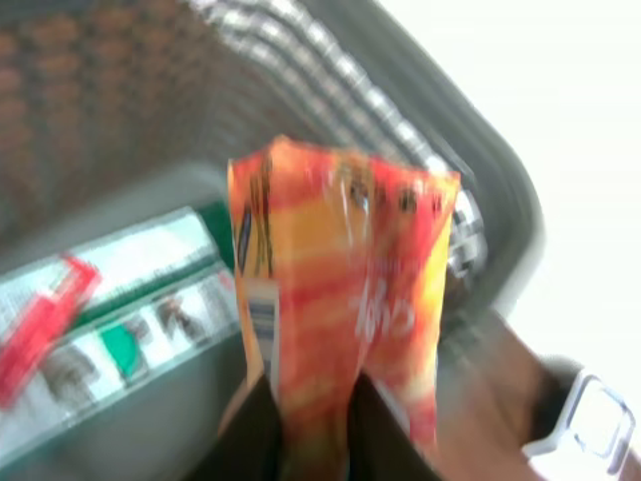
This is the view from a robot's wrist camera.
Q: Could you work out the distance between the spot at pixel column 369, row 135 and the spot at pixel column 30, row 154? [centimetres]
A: 25.2 cm.
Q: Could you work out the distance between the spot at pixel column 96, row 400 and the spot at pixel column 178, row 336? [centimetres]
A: 8.1 cm.
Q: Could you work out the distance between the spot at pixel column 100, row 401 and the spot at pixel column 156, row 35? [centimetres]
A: 27.8 cm.
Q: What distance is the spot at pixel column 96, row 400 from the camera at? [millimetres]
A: 334 mm.
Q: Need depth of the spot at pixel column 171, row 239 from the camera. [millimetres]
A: 420 mm.
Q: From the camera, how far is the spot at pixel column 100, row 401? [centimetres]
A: 33.5 cm.
